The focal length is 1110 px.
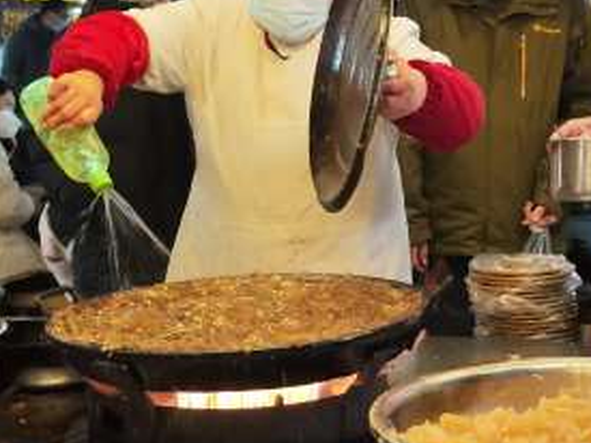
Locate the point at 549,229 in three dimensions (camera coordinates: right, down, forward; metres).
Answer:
(0.76, 0.02, 3.29)

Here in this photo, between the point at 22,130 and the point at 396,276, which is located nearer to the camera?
the point at 396,276

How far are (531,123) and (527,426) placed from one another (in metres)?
2.00

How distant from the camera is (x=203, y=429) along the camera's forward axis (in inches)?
63.7

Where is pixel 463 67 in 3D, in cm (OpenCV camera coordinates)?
(51, -47, 333)

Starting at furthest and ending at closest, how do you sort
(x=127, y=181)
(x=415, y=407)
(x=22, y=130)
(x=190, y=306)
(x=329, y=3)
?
(x=22, y=130) → (x=127, y=181) → (x=329, y=3) → (x=190, y=306) → (x=415, y=407)

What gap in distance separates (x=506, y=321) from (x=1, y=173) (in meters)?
3.05

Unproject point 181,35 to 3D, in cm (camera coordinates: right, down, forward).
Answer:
(-25, -40, 240)

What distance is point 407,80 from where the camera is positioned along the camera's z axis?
6.64 ft

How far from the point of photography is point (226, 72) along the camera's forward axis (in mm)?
2376

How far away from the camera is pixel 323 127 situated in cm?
209

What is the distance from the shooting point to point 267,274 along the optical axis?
2.12 metres

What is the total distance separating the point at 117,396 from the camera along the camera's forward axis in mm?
1651

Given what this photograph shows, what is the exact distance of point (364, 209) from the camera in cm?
231

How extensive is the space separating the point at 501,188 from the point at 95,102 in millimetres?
1576

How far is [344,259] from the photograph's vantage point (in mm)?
2292

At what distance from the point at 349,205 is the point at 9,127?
15.7ft

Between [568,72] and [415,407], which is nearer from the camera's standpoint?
[415,407]

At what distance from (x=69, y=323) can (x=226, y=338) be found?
0.93 feet

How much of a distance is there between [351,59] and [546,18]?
151 cm

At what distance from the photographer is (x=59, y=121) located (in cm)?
200

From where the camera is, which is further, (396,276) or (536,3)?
(536,3)

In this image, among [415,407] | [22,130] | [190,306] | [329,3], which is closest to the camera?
[415,407]
